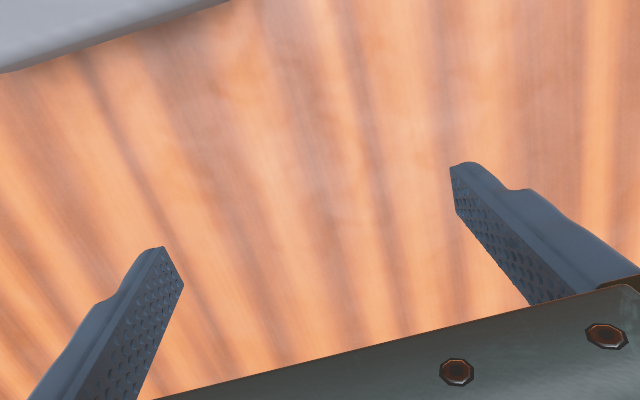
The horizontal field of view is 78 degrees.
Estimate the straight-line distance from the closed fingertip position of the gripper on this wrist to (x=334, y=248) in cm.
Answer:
13.2

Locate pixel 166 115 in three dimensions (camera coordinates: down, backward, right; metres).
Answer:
(-0.051, -0.239, -0.093)

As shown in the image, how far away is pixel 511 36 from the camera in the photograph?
0.741ft

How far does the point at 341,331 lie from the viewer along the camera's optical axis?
315 mm

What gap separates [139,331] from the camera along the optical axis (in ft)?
0.40

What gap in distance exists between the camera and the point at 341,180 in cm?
26.0

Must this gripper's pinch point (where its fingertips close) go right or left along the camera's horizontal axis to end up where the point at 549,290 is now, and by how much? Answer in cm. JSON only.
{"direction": "right", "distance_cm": 5.6}

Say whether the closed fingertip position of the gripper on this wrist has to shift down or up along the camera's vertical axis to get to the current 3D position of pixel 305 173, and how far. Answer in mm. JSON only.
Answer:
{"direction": "up", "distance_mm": 28}

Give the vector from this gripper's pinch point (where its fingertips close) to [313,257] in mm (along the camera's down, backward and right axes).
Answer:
(30, -132, -1)

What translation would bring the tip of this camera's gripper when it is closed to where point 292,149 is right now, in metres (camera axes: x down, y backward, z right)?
(-0.043, -0.098, -0.014)

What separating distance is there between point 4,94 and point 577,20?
13.10 inches

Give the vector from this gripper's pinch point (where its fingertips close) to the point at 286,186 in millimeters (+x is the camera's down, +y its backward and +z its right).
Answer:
(-20, -108, -18)

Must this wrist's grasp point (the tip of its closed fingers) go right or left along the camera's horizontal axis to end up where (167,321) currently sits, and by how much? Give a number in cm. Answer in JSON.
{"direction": "left", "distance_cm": 5.0}

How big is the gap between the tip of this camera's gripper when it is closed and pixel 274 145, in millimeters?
109

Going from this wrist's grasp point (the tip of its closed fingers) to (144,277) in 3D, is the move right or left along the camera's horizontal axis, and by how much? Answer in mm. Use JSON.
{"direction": "left", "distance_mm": 55}

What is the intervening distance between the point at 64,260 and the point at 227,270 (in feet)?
0.38

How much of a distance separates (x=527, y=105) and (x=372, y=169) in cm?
10.2

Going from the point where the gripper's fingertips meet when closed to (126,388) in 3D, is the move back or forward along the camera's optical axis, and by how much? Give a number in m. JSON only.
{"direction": "back", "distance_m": 0.043}

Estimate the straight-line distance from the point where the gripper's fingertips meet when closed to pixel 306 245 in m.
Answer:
0.13

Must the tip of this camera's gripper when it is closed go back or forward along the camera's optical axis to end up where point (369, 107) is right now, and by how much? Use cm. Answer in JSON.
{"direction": "forward", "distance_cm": 8.8}
